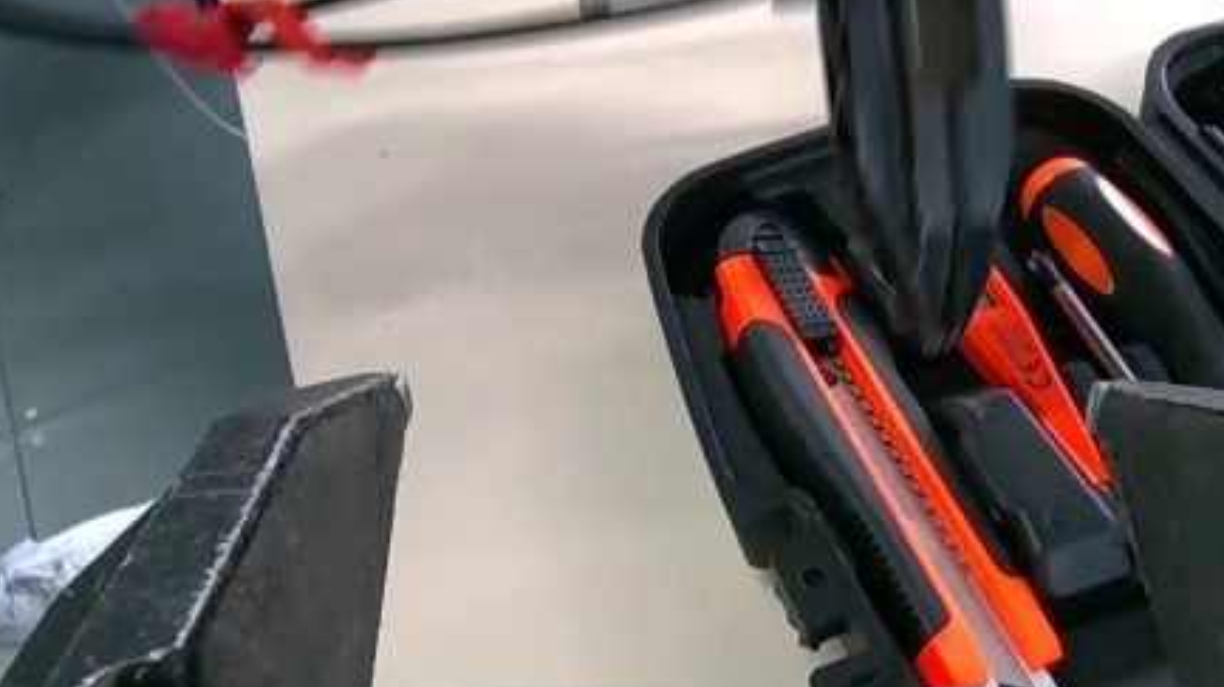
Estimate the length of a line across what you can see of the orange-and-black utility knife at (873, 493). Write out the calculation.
Physical span ≈ 2.8 cm
Edge pixels: (829, 520), (941, 454)
Apparent span = √((941 − 829)² + (520 − 454)²) = 130 px
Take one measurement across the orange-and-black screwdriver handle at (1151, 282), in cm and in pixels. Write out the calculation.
Physical span ≈ 2.2 cm
Edge pixels: (1105, 322), (1181, 258)
Apparent span = √((1181 − 1105)² + (322 − 258)²) = 99 px
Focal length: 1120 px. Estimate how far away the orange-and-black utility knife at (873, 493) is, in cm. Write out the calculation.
Depth = focal length × physical span ÷ apparent span = 1120 × 2.8 ÷ 130 = 24.1 cm
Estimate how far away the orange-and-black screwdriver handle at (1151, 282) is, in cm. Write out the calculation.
Depth = focal length × physical span ÷ apparent span = 1120 × 2.2 ÷ 99 = 24.9 cm
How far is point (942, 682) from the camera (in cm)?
21.2
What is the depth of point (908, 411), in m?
0.25
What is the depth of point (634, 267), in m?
0.31
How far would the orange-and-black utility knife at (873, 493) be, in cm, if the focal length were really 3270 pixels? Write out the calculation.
Depth = focal length × physical span ÷ apparent span = 3270 × 2.8 ÷ 130 = 70.4 cm
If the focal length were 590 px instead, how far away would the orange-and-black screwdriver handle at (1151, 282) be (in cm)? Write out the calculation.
Depth = focal length × physical span ÷ apparent span = 590 × 2.2 ÷ 99 = 13.1 cm
